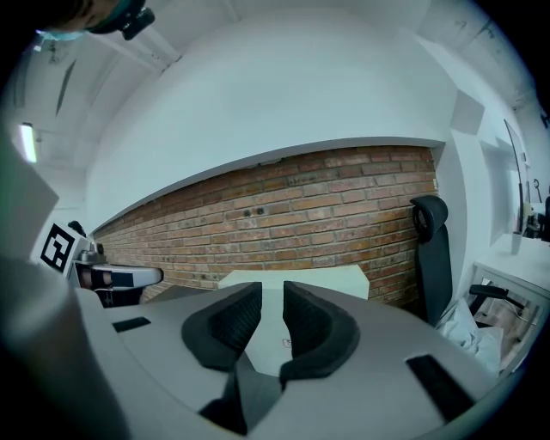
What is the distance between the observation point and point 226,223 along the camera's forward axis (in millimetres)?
680

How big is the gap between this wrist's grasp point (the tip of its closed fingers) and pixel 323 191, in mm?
554

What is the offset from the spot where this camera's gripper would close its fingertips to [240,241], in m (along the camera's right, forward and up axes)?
(-0.174, 0.563, -0.092)

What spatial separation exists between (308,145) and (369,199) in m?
0.386

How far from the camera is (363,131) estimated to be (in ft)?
1.326

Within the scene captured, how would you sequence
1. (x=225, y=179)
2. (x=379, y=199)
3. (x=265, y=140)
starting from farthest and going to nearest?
(x=225, y=179) > (x=379, y=199) > (x=265, y=140)

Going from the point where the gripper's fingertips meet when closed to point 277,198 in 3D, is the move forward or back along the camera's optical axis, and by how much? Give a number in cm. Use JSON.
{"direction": "forward", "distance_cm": 51.6}

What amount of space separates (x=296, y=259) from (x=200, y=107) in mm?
972

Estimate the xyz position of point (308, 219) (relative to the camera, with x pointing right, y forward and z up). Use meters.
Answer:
(0.160, 0.598, -0.023)

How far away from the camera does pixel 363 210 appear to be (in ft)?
1.786

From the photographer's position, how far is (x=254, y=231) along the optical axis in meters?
0.651

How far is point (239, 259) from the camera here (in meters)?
0.675

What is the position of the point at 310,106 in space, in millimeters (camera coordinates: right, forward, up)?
(153, 438, 456)

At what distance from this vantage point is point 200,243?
2.367 ft

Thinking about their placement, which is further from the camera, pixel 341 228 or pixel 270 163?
pixel 270 163

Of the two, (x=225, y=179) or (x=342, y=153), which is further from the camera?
(x=225, y=179)

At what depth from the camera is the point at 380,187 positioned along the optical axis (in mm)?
522

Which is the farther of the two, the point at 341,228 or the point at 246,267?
the point at 246,267

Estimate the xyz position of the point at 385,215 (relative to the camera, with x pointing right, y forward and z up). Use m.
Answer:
(0.548, 0.522, -0.003)

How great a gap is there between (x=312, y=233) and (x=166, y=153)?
939mm

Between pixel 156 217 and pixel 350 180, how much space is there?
130.9 cm

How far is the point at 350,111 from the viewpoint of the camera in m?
0.407

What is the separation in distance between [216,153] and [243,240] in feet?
1.468

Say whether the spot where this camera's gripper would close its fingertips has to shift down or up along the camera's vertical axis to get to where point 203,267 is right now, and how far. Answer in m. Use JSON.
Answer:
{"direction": "down", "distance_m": 0.284}

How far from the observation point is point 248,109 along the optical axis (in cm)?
48.8

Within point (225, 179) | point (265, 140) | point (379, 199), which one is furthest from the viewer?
point (225, 179)

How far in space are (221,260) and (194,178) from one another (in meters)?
0.480
